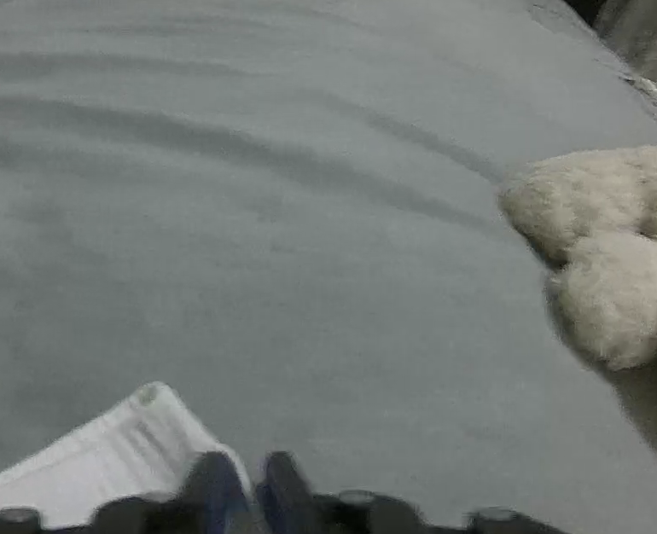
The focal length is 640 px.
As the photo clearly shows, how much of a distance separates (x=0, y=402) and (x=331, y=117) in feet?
0.78

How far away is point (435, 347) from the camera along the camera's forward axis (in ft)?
0.76

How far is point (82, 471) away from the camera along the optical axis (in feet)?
0.43

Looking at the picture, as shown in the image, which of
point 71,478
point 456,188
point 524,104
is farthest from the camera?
point 524,104

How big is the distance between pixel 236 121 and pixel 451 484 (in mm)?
183

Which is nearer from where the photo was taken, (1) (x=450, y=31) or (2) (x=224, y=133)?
(2) (x=224, y=133)

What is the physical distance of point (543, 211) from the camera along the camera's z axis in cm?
33.2

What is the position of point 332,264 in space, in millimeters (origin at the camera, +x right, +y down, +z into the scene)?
(1, -1, 239)

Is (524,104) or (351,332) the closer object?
(351,332)

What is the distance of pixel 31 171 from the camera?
0.20m

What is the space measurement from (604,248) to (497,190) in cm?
8.6

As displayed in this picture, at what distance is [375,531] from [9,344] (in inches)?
4.48

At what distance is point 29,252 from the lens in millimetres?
178

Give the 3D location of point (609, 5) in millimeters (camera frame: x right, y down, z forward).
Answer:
(1098, -1015, 2132)

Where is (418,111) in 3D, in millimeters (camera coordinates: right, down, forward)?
(59, -100, 398)

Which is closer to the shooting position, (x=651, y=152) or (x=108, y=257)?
(x=108, y=257)

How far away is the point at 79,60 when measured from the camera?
271 millimetres

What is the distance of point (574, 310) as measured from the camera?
0.28 metres

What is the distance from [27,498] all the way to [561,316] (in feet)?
0.81

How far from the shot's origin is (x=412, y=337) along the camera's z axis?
0.751 feet

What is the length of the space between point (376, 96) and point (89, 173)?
218 mm

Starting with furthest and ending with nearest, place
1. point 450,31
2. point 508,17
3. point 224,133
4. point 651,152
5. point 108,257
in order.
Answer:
point 508,17 > point 450,31 > point 651,152 > point 224,133 > point 108,257

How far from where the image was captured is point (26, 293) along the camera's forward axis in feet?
0.55
